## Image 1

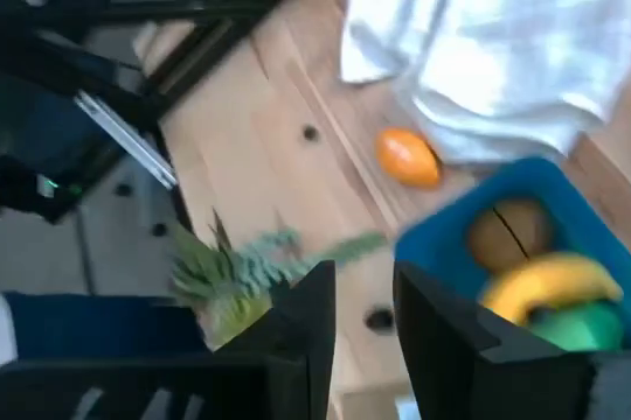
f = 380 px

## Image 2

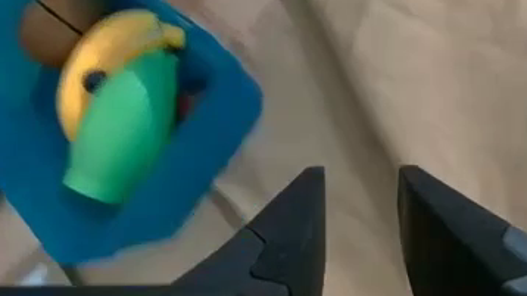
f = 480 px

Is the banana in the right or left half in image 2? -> left
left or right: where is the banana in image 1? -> right
